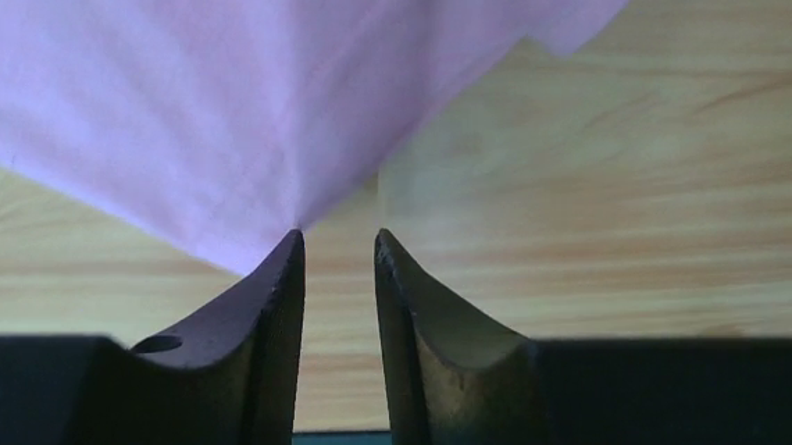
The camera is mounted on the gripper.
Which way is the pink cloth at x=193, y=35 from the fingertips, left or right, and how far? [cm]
Left: 3.3 centimetres
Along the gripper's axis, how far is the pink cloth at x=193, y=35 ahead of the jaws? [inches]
0.8 inches
